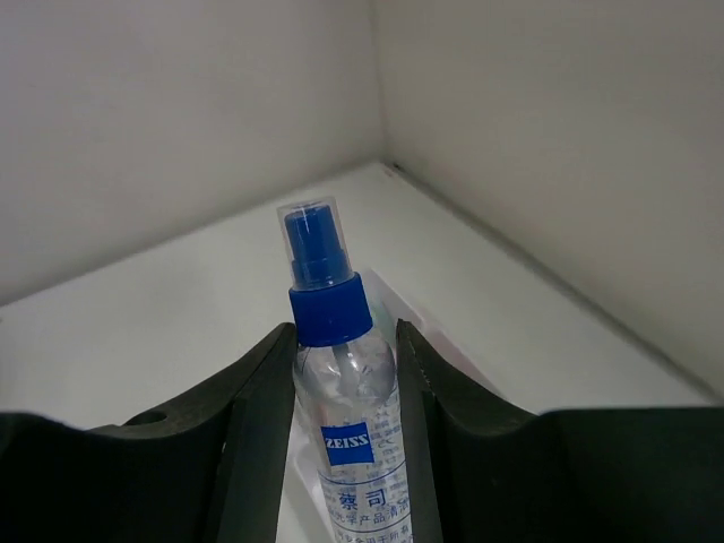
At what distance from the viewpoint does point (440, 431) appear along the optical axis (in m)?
0.066

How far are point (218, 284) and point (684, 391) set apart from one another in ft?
1.866

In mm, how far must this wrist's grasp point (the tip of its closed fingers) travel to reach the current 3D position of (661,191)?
401

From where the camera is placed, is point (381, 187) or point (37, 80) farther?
point (381, 187)

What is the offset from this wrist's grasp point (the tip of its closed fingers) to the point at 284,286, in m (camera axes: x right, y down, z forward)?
(-0.104, -0.003, 0.464)

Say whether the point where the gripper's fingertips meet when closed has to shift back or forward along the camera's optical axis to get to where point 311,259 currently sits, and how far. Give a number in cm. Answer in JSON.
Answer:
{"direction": "back", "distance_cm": 2.3}

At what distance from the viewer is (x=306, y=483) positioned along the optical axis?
0.387 m

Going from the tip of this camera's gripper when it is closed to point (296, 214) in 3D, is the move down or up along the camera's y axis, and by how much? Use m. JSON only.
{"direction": "up", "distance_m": 0.036}

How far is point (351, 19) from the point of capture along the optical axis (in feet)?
2.346

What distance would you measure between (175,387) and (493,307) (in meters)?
0.387

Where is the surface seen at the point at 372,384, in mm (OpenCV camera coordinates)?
(3, 32, 133)

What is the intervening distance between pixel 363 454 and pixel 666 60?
409 millimetres

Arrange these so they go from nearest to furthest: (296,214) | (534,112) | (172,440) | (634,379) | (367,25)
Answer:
(172,440)
(296,214)
(634,379)
(534,112)
(367,25)

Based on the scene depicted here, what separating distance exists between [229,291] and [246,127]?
0.913ft

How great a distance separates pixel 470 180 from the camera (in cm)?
67.7

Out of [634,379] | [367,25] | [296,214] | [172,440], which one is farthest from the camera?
[367,25]

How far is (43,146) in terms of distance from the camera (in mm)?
587

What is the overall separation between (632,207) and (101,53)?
0.657 metres

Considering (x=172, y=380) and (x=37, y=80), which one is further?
(x=37, y=80)

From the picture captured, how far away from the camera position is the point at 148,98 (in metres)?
0.622

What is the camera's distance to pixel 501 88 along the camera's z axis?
53.8 cm

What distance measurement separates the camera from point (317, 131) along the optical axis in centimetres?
78.9

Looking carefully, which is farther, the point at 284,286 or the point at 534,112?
the point at 284,286

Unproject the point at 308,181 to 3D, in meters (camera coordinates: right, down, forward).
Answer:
(-0.104, -0.173, 0.832)

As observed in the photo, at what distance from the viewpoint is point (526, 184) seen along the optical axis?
573mm

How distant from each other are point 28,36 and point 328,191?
1.460 feet

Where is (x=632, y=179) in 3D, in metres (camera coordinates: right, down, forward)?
(0.264, -0.094, 0.435)
